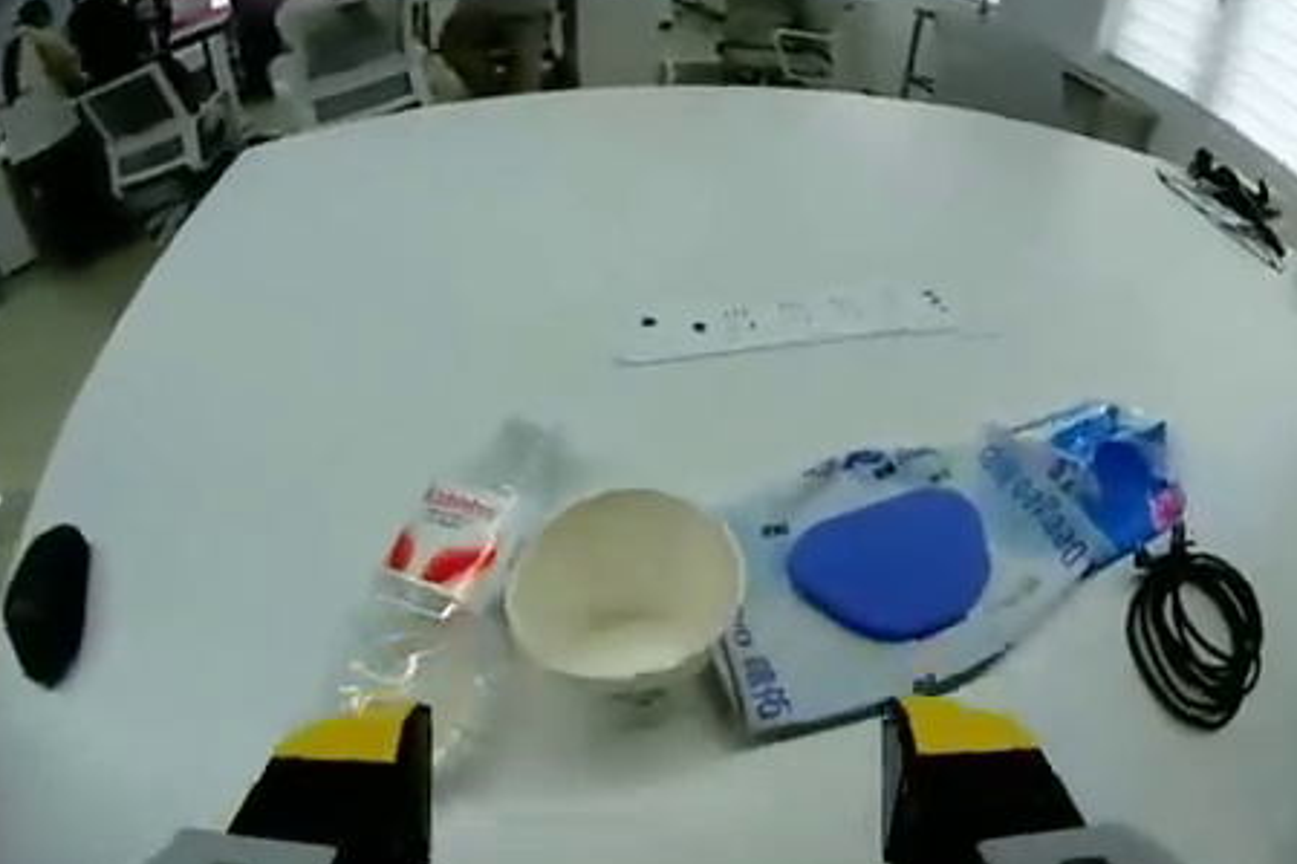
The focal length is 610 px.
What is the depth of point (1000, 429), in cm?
32.8
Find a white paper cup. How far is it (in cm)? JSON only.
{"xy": [625, 588], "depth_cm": 20.3}
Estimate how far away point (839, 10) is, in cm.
235.0
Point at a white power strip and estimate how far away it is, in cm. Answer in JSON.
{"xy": [795, 322], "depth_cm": 41.0}
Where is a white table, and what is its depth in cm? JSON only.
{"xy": [579, 212], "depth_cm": 50.8}
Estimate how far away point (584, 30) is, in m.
2.44
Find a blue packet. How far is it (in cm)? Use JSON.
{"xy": [1093, 472], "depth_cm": 31.0}
